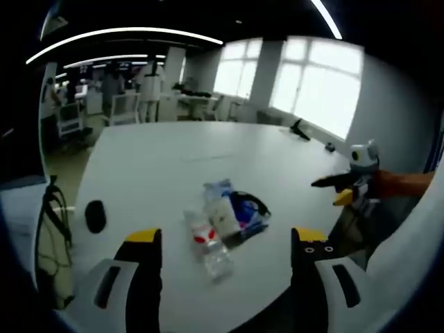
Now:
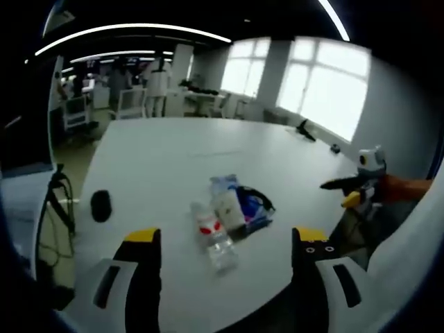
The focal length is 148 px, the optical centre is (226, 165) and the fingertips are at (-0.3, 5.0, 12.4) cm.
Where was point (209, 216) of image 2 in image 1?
[203, 225]
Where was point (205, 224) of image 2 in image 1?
[199, 232]
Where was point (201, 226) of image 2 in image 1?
[195, 235]
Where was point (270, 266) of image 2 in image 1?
[267, 272]
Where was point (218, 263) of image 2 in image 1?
[214, 272]
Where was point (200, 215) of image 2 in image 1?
[193, 224]
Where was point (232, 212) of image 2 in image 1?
[226, 220]
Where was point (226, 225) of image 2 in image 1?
[220, 232]
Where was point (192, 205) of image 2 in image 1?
[186, 214]
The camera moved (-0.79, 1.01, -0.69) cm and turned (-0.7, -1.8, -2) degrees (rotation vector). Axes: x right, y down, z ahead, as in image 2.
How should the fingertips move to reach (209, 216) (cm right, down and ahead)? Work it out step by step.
Match in image 1: (203, 225)
Lens distortion: small
With the camera's turn undone = (203, 225) rotated by (0.7, 1.8, 2) degrees = (206, 222)
Parallax in y = 222 − 216 = 6 px, too small to triangulate
Depth by eye ≈ 29.9 cm
Right of the camera ≈ -3.7 cm
Down from the camera ≈ 10.8 cm
Offset = (right, down, depth) − fingertips = (-3.7, 10.8, 29.9) − (-0.3, 5.0, 12.4) = (-3.4, 5.8, 17.5) cm
Between the fingers? no
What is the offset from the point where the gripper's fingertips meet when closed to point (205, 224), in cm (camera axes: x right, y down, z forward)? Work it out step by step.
Match in image 1: (199, 232)
Lens distortion: small
With the camera's turn undone = (199, 232) rotated by (0.7, 1.8, 2) degrees = (202, 229)
Parallax in y = 229 − 224 = 5 px, too small to triangulate
Depth by eye ≈ 28.7 cm
Right of the camera ≈ -4.4 cm
Down from the camera ≈ 12.0 cm
Offset = (right, down, depth) − fingertips = (-4.4, 12.0, 28.7) − (-0.3, 5.0, 12.4) = (-4.1, 7.0, 16.3) cm
Between the fingers? no
